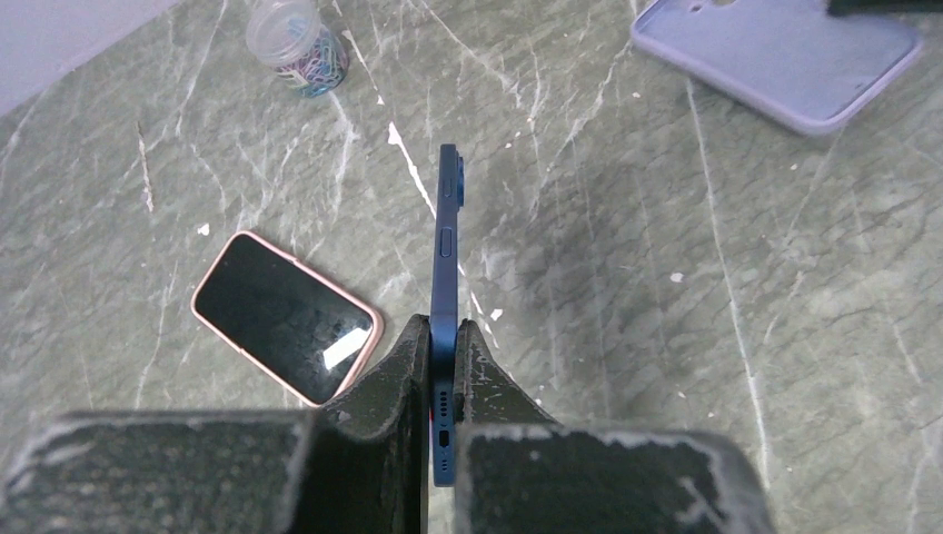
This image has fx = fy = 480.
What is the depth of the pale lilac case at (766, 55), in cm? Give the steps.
Real size ≈ 15.3 cm
Edge pixels: (635, 21), (886, 86)
Apparent size = √((886 - 635)² + (86 - 21)²) = 259 px
Depth = focal length × real size / apparent size = 480 × 15.3 / 259 = 28.4 cm
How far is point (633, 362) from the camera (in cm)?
28.2
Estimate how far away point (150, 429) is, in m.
0.034
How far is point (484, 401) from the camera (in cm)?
8.3
